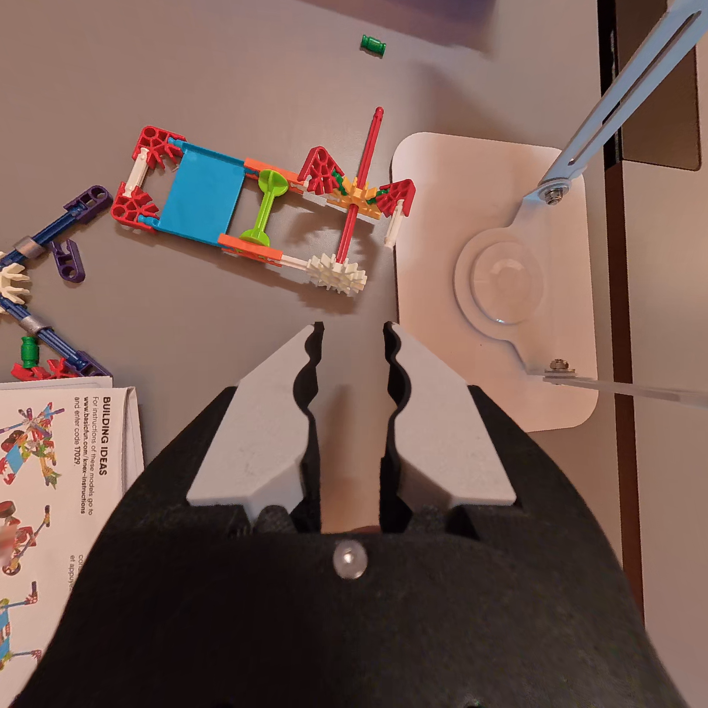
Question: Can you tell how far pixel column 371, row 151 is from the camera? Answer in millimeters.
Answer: 205

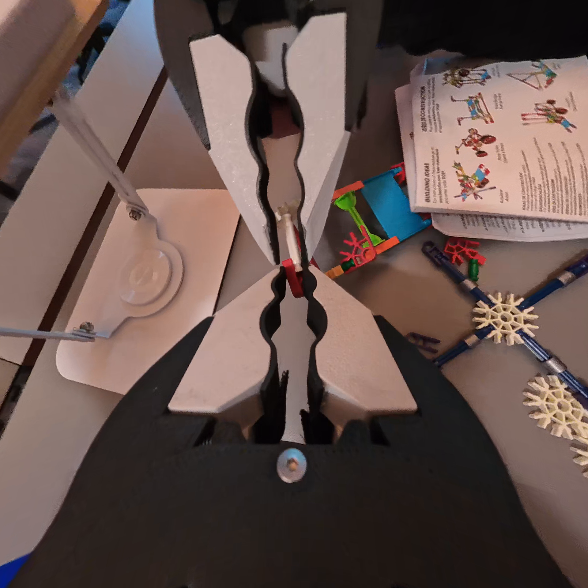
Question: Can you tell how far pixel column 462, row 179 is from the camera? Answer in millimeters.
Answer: 199

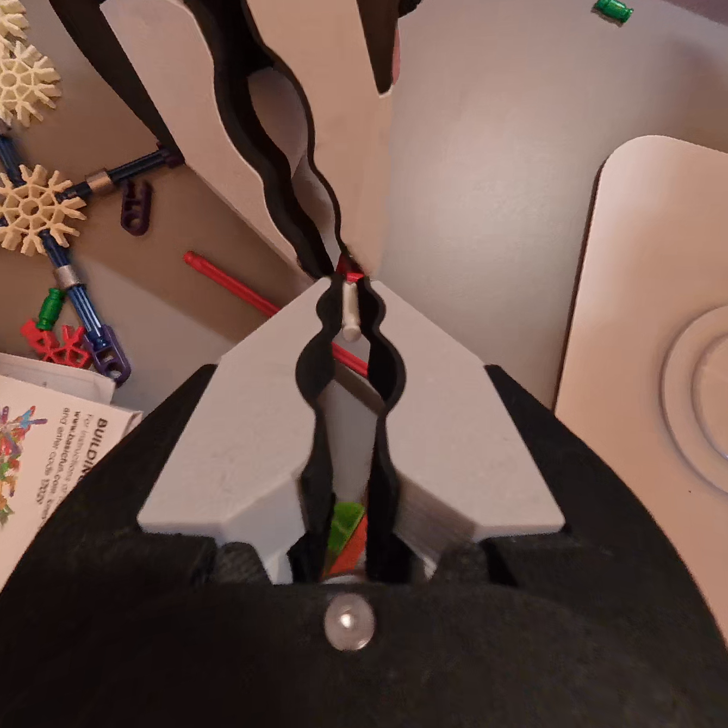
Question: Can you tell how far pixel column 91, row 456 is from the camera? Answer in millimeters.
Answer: 157

